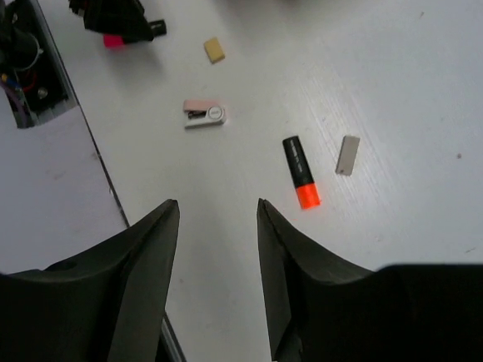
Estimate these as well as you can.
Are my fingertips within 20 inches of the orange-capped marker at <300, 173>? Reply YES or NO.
YES

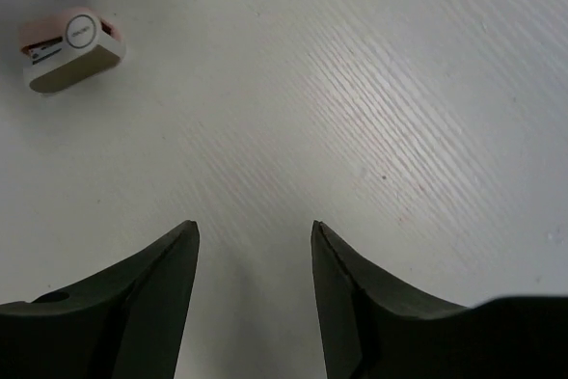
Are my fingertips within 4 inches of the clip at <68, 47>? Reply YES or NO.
NO

